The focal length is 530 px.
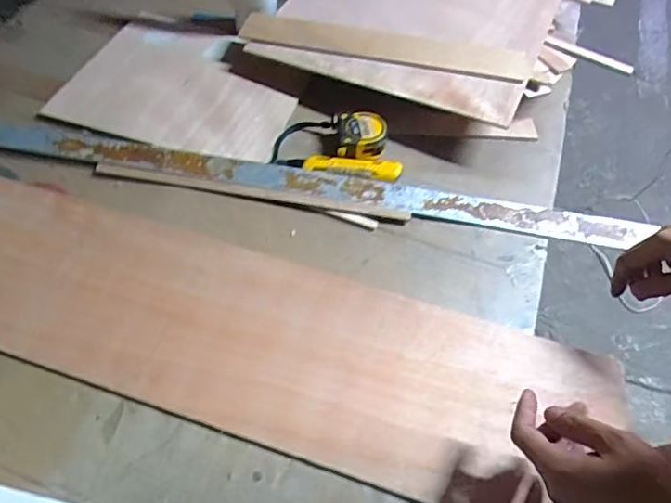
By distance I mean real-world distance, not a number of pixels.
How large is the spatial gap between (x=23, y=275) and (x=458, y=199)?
51.8 cm

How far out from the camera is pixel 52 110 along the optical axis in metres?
0.71

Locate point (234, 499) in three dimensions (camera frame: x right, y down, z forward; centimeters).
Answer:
(-8.8, 21.6, 45.5)

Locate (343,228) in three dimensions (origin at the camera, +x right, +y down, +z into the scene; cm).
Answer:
(1.0, -2.8, 65.0)

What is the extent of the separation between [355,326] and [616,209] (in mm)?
1491

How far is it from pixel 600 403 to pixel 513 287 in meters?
0.15

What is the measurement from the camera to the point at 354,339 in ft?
1.81

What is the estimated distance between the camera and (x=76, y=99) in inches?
27.52

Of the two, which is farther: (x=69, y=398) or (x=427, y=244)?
(x=427, y=244)

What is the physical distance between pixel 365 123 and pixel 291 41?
0.20m

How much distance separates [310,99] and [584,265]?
110.8cm

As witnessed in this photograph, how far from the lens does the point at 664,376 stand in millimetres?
1454

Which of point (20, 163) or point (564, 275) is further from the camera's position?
point (564, 275)

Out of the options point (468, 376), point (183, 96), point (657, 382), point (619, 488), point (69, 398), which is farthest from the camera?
point (657, 382)

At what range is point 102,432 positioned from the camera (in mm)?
475

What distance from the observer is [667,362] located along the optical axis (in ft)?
4.84

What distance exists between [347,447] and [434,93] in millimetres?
484

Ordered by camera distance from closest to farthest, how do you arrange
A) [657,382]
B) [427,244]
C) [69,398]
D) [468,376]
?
[69,398] → [468,376] → [427,244] → [657,382]

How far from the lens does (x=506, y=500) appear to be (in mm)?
476

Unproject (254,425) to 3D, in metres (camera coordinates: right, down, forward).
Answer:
(-0.076, 0.163, 0.490)

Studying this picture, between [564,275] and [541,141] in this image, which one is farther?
[564,275]

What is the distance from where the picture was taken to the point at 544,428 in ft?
1.46

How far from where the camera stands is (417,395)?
0.52m
